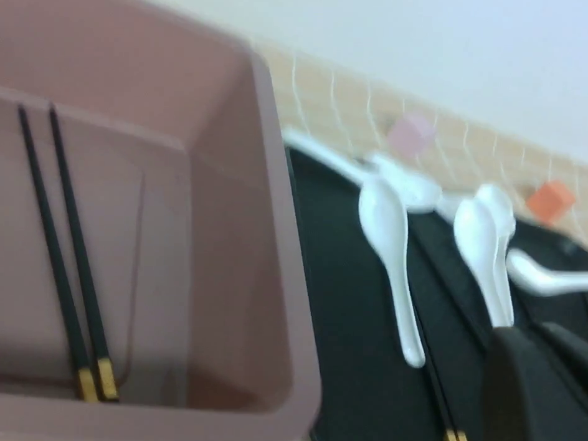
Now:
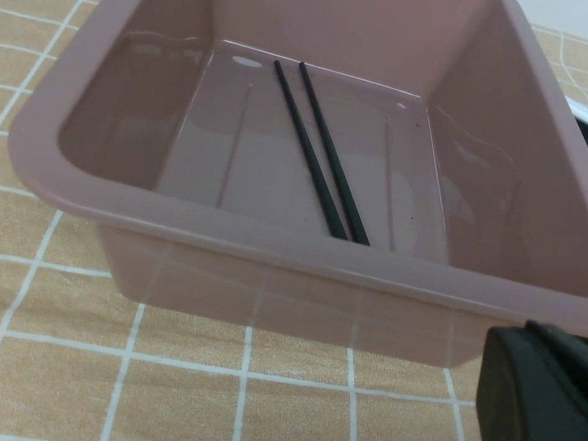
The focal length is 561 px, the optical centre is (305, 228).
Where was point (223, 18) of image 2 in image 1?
out of view
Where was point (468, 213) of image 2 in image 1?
[209, 284]
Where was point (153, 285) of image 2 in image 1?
out of view
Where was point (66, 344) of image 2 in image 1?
out of view
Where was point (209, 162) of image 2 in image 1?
out of view
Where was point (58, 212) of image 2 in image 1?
out of view
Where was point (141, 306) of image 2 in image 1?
out of view
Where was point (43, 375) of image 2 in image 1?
out of view
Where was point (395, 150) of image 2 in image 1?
[150, 208]
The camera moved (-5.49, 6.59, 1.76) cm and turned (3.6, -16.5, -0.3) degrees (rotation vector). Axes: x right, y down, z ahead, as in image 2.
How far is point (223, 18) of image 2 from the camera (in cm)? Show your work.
Match in image 1: out of view, so can't triangulate
Estimated depth ~ 40.0 cm
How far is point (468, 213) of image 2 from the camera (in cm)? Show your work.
Match in image 1: (209, 284)
Lens distortion: small
With the camera's turn undone = (209, 284) rotated by (-3.6, 16.5, 0.3) degrees = (371, 319)
Disparity in y = 319 - 213 = 106 px
Pixels from centre = 319 - 228 = 91 px
Depth = (focal length * move down - pixels from centre * move ahead) / disparity = (561 * 6.59 - 91 * 1.76) / 106 = (3696.99 - 160.16) / 106 = 3536.83 / 106 = 33.4 cm
